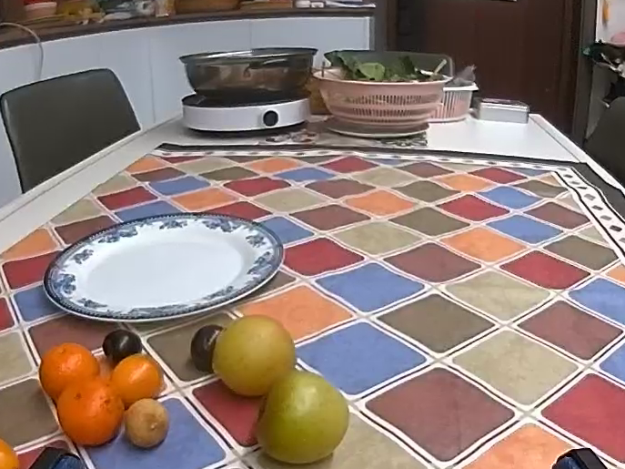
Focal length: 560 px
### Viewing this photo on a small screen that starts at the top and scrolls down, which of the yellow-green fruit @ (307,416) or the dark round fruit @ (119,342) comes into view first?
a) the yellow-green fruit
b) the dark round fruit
b) the dark round fruit

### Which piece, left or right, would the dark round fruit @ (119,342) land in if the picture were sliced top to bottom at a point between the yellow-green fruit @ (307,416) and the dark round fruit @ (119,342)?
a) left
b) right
a) left

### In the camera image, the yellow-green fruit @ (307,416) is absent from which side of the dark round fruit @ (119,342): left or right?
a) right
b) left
b) left

